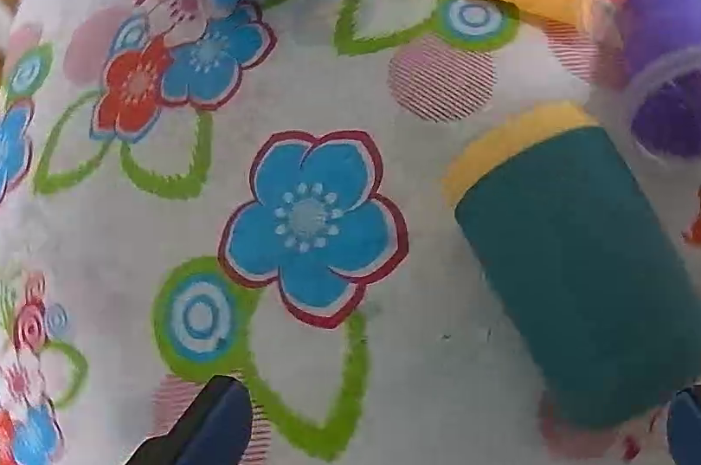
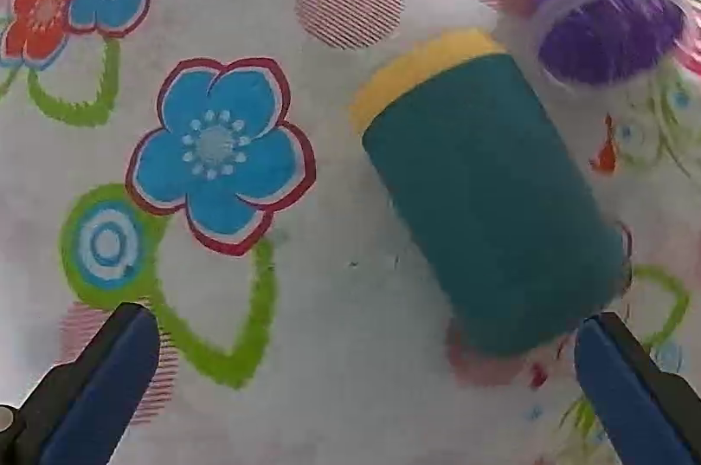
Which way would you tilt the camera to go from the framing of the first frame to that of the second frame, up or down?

down

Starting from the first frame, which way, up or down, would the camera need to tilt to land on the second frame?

down

